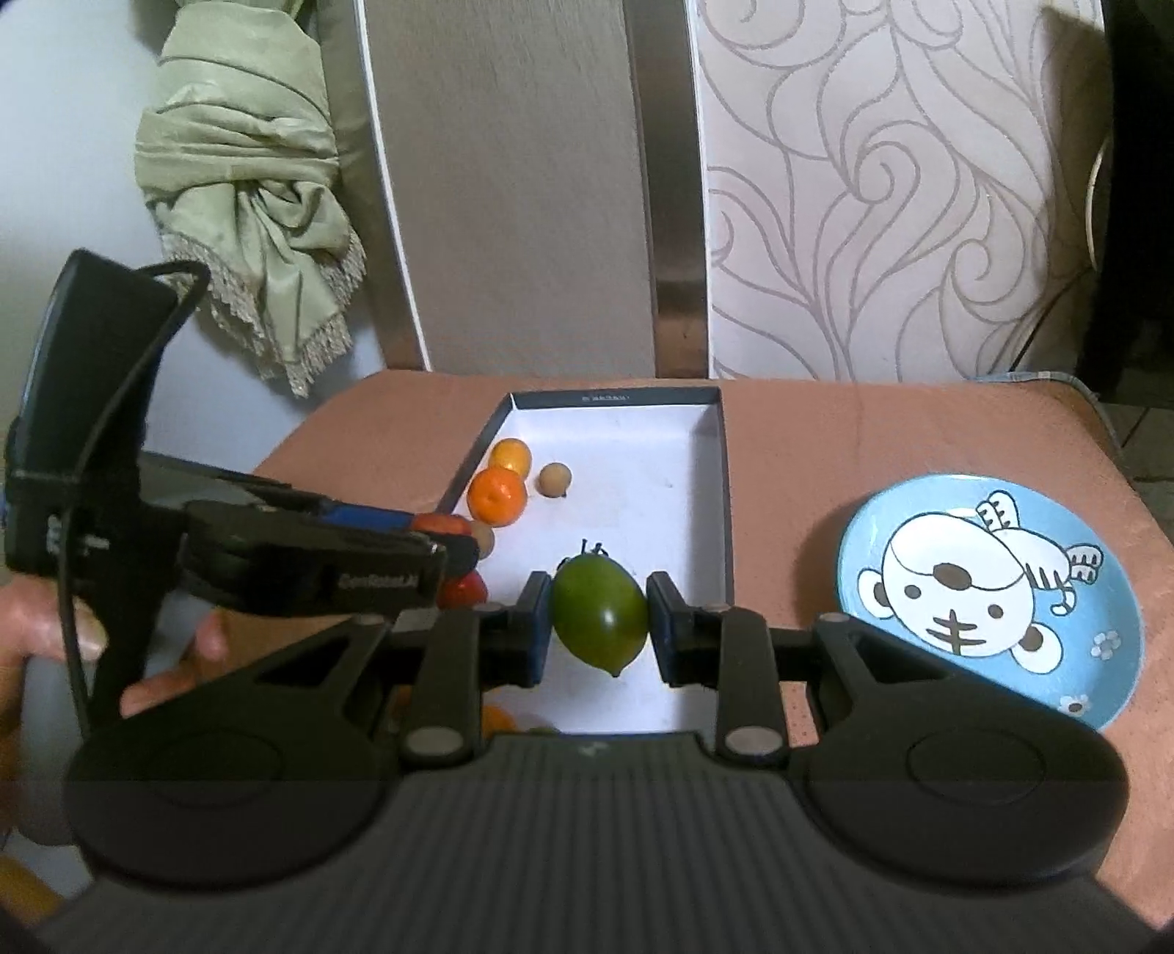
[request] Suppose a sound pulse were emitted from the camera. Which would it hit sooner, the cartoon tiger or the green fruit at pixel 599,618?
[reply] the green fruit
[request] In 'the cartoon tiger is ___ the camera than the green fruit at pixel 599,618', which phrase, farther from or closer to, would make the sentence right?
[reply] farther from
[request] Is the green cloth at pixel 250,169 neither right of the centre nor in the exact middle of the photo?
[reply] yes
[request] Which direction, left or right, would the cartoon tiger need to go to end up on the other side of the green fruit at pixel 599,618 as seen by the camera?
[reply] left
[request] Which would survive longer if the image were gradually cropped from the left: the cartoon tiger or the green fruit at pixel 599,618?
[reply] the cartoon tiger
